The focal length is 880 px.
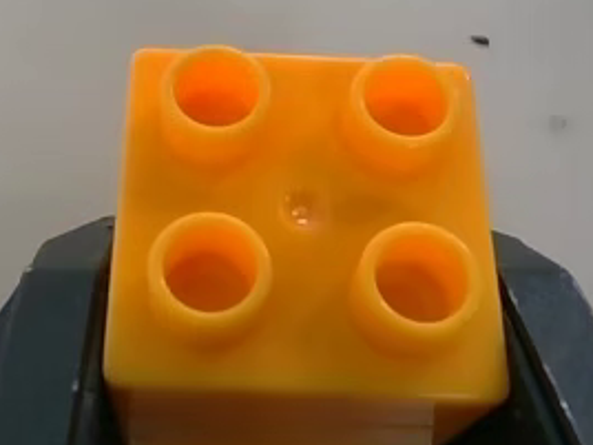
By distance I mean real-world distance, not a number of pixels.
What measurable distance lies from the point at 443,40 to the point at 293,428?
7.8cm

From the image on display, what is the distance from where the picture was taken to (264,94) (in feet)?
0.26

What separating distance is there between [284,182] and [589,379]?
3.0 centimetres

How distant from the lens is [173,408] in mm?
75

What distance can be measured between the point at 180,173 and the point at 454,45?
72mm

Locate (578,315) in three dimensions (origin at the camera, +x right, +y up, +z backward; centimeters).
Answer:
(2.4, -0.8, -7.8)

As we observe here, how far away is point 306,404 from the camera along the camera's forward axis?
0.07 metres

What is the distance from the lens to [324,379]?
72mm

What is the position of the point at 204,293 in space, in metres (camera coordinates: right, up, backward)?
(-0.008, -0.006, -0.075)

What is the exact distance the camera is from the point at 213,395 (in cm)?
7.1

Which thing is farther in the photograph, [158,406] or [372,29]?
[372,29]

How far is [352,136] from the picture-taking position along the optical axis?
0.261 ft

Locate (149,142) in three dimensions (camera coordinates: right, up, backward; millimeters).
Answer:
(-14, 7, -80)

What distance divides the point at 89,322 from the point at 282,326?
0.64 inches

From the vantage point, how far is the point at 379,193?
8.0cm

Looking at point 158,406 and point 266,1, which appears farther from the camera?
point 266,1

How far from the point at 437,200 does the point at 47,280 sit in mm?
36

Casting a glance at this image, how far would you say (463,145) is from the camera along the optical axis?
0.274 ft

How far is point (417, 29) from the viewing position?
5.44 inches

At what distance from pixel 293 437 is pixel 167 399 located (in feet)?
0.05
